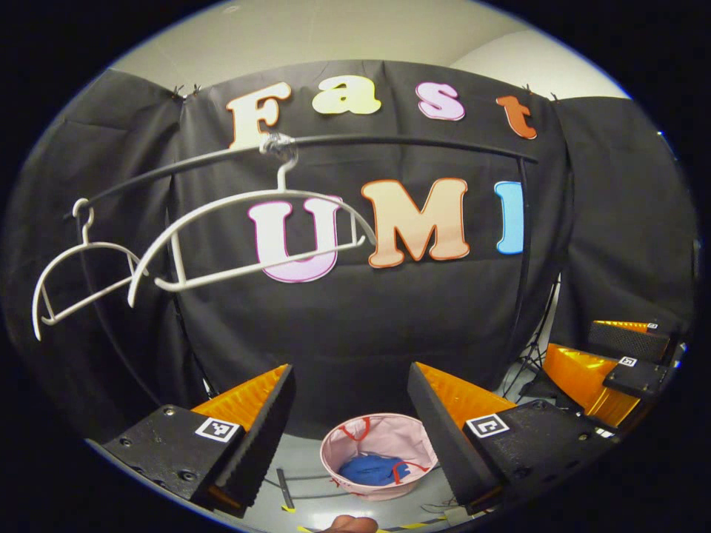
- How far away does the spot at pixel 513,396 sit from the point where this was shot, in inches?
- ~37.5 inches.
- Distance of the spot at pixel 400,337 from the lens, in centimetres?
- ~76.0 centimetres.
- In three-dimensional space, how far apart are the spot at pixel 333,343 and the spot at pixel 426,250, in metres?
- ~0.454 metres.
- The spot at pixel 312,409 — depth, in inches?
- ~31.3 inches.
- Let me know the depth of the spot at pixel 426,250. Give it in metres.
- ~0.714 metres.
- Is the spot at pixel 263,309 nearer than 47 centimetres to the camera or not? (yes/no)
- No.
